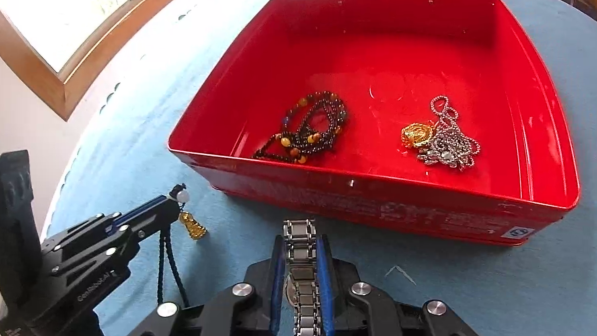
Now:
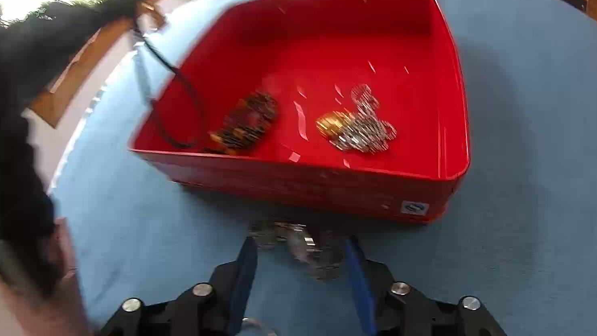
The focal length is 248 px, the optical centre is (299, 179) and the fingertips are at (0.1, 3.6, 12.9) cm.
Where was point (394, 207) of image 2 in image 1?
[499, 231]
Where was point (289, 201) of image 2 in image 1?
[362, 219]
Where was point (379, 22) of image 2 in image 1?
[443, 27]
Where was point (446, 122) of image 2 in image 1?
[529, 140]
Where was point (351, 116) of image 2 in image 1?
[435, 127]
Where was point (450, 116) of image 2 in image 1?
[539, 135]
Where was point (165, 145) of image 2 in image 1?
[210, 145]
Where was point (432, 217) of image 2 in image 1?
[522, 241]
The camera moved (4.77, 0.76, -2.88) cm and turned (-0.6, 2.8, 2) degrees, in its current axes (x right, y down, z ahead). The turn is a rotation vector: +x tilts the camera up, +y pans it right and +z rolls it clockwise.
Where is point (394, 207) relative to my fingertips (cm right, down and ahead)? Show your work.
Same point in image 1: (499, 231)
Lens distortion: too large to triangulate
Depth by eye ~ 13.0 cm
Right of the camera ~ 5.3 cm
Down from the camera ~ 1.6 cm
Offset = (right, down, depth) - fingertips = (5.3, 1.6, 13.0) - (0.1, 3.6, 12.9) = (5.2, -2.0, 0.1) cm
Between the fingers? no
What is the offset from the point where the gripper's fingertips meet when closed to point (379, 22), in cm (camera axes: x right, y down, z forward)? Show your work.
Same point in image 1: (443, 27)
Lens distortion: too large to triangulate
Depth by eye ~ 22.6 cm
Right of the camera ~ 8.9 cm
Down from the camera ~ -17.5 cm
Offset = (right, down, depth) - fingertips = (8.9, -17.5, 22.6) - (0.1, 3.6, 12.9) = (8.8, -21.1, 9.7) cm
Between the fingers? no
